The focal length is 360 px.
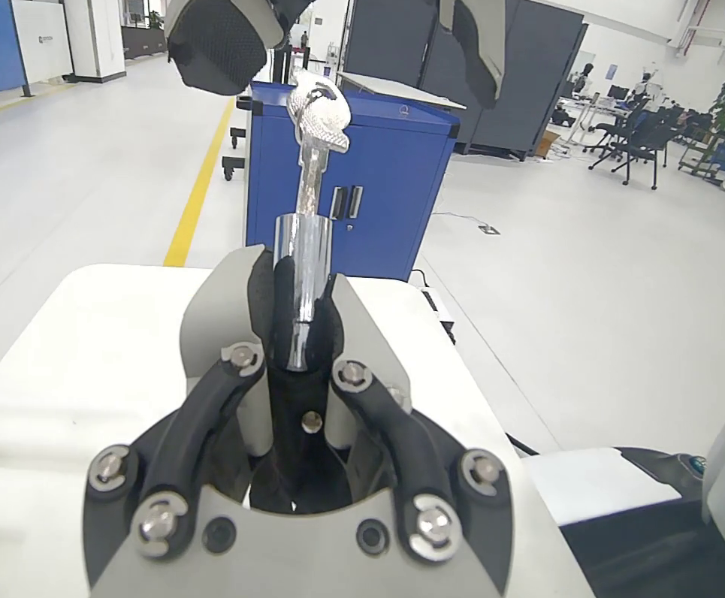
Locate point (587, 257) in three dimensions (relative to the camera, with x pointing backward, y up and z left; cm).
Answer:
(-273.8, 29.4, -156.3)

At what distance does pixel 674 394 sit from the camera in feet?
5.647

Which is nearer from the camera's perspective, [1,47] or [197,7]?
[197,7]

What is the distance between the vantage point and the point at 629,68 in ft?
21.489

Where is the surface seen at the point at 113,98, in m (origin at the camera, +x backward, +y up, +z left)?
(-4.082, 2.674, 3.266)

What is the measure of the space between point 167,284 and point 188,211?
173.9 centimetres

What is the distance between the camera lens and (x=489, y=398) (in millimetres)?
1450

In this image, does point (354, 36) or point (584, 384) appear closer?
point (584, 384)

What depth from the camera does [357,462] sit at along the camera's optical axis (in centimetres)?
8.7

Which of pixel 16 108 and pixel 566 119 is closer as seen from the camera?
pixel 16 108

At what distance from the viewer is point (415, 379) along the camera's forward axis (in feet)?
1.631

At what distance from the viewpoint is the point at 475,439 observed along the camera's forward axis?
44.1cm

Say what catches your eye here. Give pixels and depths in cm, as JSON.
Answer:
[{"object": "lock", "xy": [304, 286], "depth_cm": 11.0}]

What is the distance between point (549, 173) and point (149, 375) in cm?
506.2

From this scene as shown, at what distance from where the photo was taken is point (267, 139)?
3.217 ft

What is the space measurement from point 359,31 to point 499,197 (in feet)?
7.180

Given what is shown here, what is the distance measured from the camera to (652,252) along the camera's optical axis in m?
3.067

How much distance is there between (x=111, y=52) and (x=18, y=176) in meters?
4.143
